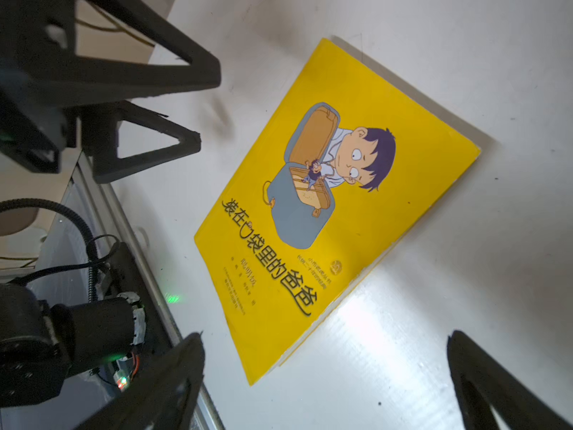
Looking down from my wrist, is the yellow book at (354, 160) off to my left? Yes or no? No
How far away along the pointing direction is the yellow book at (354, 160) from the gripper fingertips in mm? 106
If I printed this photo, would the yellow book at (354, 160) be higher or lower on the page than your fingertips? Higher
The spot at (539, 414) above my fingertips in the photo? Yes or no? No
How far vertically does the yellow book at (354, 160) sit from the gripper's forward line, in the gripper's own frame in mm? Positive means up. 41
